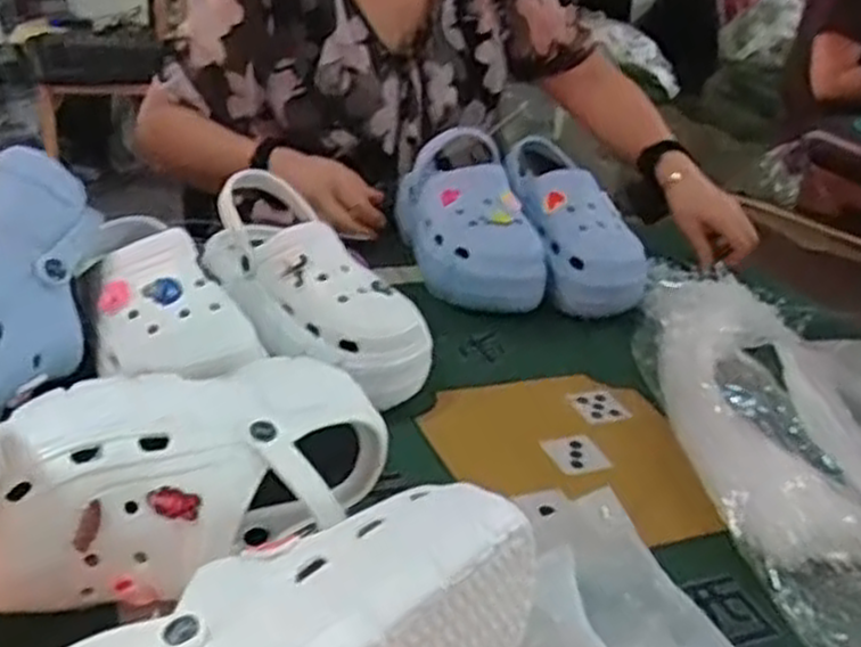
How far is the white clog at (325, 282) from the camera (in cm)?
74.4
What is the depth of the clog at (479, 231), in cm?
94.7
